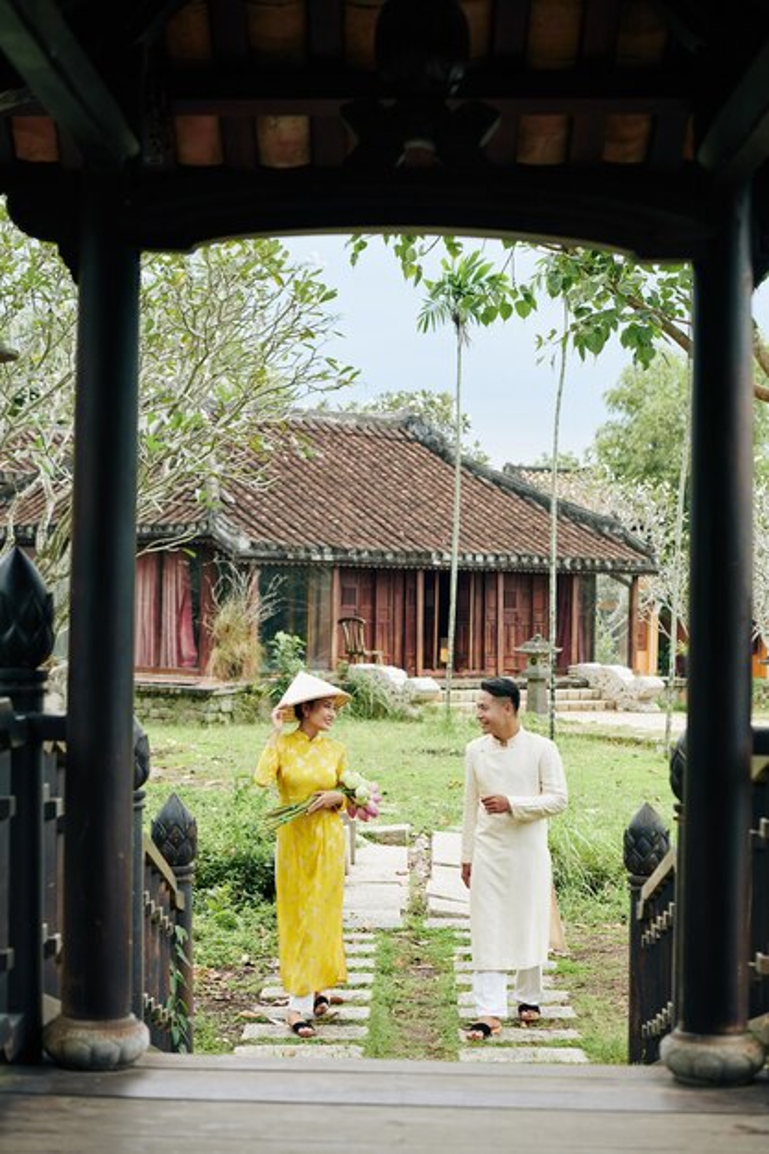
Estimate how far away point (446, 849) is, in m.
10.066
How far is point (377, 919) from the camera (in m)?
8.250
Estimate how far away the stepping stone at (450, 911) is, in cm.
843.0
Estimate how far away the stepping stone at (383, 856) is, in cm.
985.5
